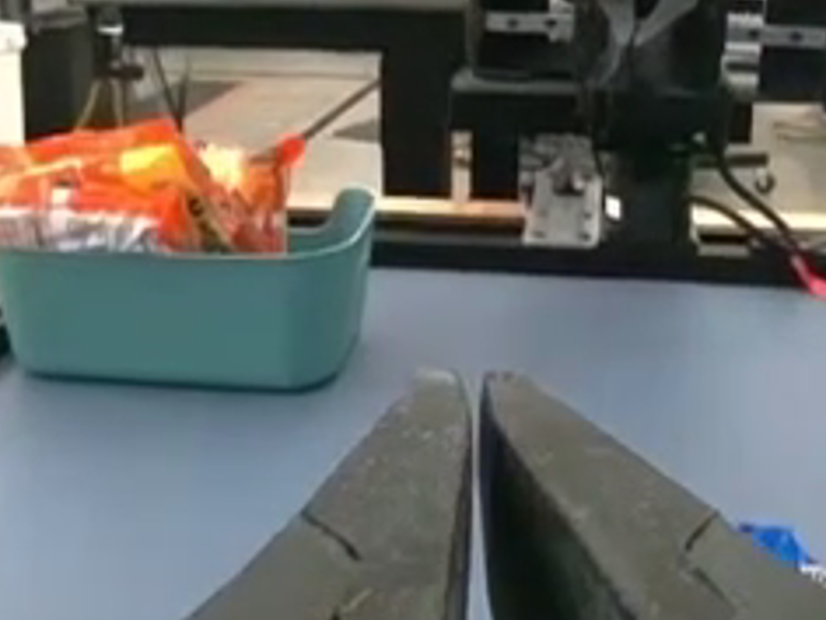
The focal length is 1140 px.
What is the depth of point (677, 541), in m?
0.07
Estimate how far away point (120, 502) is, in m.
0.48
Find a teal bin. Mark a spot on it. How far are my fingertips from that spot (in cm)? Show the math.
Where the fingertips would meet: pixel (475, 419), depth ~ 11.0 cm
Teal bin: pixel (225, 320), depth ~ 56.3 cm
Ahead = object depth - fingertip depth = 56.3 - 11.0 = 45.3 cm
Right of the fingertips ~ -8.2 cm
Down from the fingertips ~ 3.0 cm
Distance = sqrt(ahead**2 + right**2 + down**2) = sqrt(45.3**2 + (-8.2)**2 + 3.0**2) = 46.1 cm
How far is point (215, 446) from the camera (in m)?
0.53
